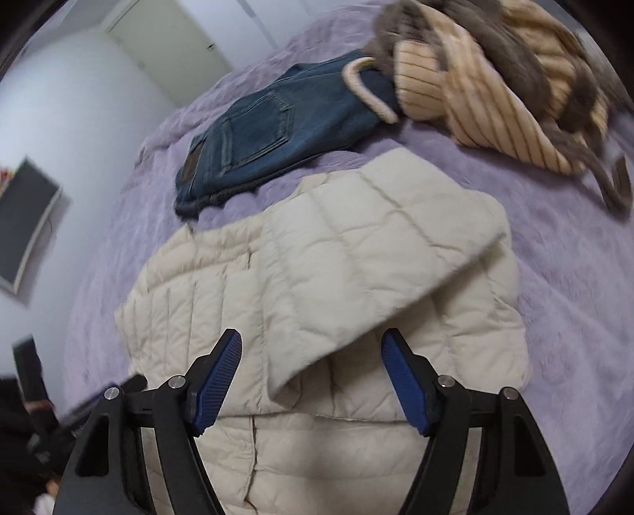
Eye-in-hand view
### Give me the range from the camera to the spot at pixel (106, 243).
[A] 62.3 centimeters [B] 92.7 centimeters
[A] 62.3 centimeters

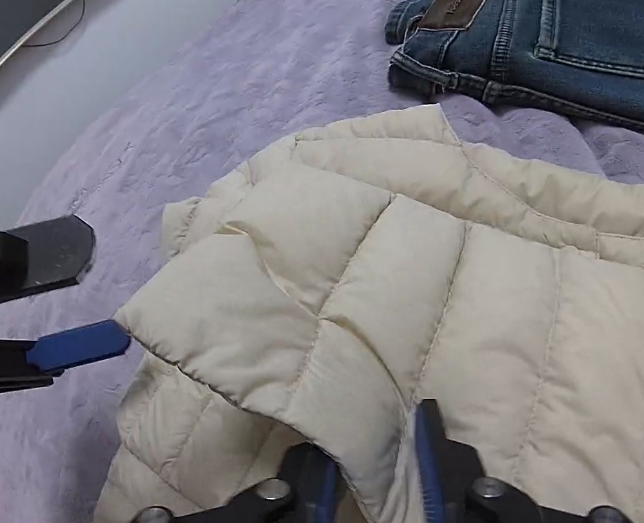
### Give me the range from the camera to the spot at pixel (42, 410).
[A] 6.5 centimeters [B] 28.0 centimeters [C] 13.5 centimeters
[B] 28.0 centimeters

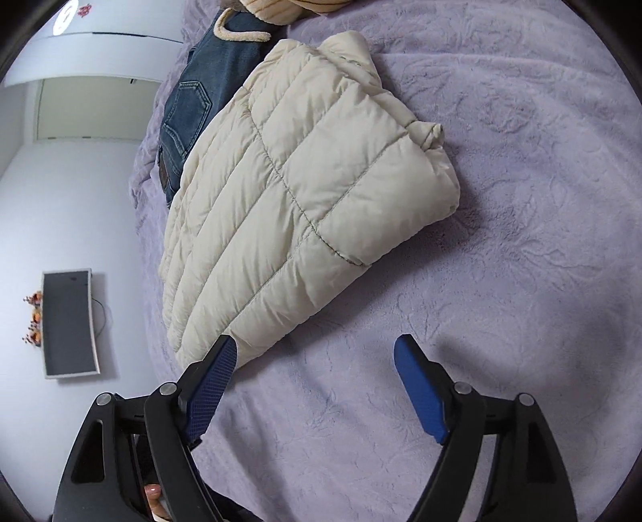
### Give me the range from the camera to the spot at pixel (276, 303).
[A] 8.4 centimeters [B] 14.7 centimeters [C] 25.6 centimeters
[B] 14.7 centimeters

